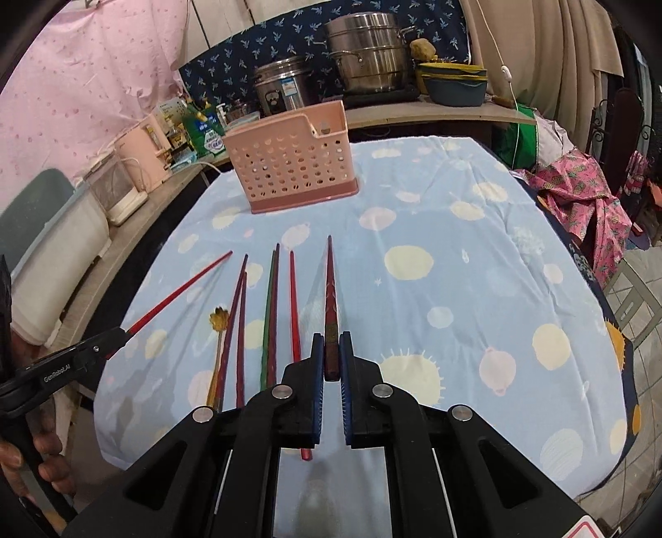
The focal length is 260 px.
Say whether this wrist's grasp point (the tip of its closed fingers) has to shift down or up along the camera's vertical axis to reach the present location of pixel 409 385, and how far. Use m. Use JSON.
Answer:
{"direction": "down", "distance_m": 0.049}

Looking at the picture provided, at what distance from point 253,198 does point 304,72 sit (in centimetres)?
76.4

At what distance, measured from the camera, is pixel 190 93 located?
38.33 inches

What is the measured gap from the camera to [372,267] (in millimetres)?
274

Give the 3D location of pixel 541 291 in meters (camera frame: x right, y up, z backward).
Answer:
(0.214, -0.013, -0.198)

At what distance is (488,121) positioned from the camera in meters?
0.608

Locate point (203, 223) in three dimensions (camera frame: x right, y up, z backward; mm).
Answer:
(-244, 103, -434)

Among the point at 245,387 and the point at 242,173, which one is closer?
the point at 245,387

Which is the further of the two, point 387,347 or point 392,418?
point 387,347

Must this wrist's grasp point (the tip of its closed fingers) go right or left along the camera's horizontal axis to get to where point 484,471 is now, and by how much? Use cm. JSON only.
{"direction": "right", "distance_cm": 3.5}

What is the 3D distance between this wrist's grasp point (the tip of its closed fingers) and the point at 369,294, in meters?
0.128

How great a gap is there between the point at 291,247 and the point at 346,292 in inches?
4.30

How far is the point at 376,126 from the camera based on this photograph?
65.5 cm

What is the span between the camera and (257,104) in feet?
3.253

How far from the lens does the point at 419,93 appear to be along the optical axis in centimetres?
68.1

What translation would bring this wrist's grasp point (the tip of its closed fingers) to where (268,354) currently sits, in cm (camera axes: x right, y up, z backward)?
(-6.1, -3.5, -9.8)

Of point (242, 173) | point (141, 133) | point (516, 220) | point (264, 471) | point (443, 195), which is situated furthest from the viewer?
point (141, 133)

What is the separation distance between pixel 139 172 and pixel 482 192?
3.032 feet

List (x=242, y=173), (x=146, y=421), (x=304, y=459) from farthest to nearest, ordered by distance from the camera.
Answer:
1. (x=242, y=173)
2. (x=146, y=421)
3. (x=304, y=459)

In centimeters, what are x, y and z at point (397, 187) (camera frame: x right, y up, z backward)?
(10.0, 13.9, -36.7)

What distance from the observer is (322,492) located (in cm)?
14.0

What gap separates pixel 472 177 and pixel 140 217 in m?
0.743

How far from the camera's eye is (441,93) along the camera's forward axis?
0.602 meters

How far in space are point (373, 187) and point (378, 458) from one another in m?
0.361

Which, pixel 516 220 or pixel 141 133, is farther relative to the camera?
pixel 141 133

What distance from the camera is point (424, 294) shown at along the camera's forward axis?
23.5cm

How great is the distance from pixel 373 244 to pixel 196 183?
706 millimetres
